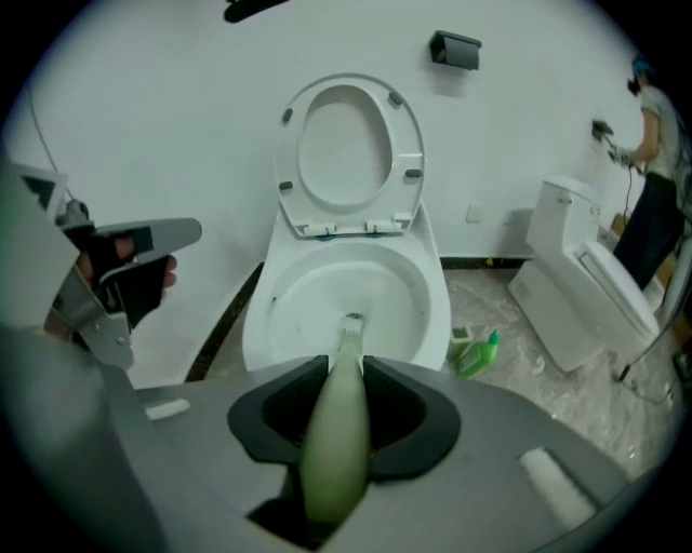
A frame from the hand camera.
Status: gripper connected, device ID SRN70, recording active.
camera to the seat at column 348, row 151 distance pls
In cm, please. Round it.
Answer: I'd estimate 33 cm.
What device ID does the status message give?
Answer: The device ID is SRN70.
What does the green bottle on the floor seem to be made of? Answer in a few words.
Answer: Plastic, by the look of it.
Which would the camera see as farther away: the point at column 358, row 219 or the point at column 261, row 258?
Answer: The point at column 261, row 258 is further away.
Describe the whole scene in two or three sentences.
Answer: A gripper is holding a tool with a pale green handle, pointing into the bowl of a white toilet in front of a plain white wall. A second white toilet is on the right, with a person standing near it. The floor looks covered in clear, wrinkled sheeting.
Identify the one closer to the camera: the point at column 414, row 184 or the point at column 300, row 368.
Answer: The point at column 300, row 368 is nearer.
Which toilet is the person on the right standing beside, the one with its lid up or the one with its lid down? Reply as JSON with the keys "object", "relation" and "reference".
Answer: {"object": "person", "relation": "next to", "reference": "toilet with its lid down"}
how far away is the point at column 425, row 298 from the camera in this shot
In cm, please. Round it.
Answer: Its depth is about 28 cm.
